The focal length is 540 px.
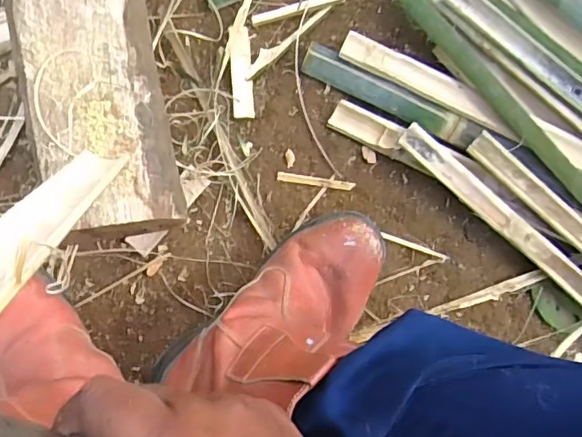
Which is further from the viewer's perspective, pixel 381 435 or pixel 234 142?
pixel 234 142

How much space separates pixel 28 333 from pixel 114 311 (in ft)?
0.313

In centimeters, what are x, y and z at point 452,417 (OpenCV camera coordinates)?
(10.2, 12.7, 34.5)

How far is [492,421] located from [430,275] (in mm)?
316

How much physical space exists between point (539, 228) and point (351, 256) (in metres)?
0.233

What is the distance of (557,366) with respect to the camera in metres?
0.377

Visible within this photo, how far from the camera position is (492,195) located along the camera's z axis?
0.623 meters

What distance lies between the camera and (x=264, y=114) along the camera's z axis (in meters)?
0.631

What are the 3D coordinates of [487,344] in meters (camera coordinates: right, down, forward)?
(0.148, 0.095, 0.411)

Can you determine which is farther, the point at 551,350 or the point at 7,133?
the point at 551,350

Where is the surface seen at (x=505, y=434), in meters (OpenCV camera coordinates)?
(0.128, 0.129, 0.326)

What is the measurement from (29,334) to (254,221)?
260 millimetres

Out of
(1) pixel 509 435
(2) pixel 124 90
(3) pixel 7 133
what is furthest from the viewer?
(3) pixel 7 133

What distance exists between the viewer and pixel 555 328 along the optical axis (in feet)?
2.147

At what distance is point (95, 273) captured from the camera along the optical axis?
1.952ft

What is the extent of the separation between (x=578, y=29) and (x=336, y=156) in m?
0.323

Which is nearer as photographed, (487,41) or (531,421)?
(531,421)

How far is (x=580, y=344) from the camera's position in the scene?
2.171 ft

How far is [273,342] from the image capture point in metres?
0.454

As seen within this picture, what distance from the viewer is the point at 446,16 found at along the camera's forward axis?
24.87 inches

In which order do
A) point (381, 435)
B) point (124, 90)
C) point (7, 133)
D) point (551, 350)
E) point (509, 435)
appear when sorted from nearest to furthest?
point (509, 435), point (381, 435), point (124, 90), point (7, 133), point (551, 350)

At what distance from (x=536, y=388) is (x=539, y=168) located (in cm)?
35.5

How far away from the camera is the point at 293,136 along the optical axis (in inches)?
24.81
